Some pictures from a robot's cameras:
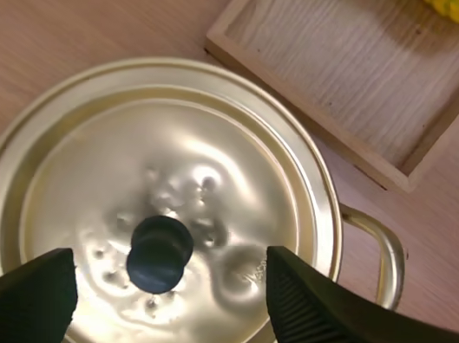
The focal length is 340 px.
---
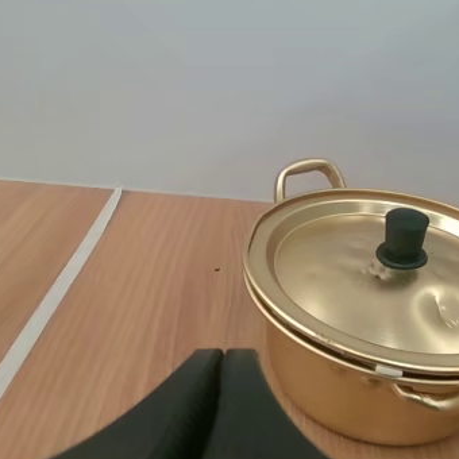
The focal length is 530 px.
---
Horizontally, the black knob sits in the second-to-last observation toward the left.
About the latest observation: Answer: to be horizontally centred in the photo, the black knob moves left.
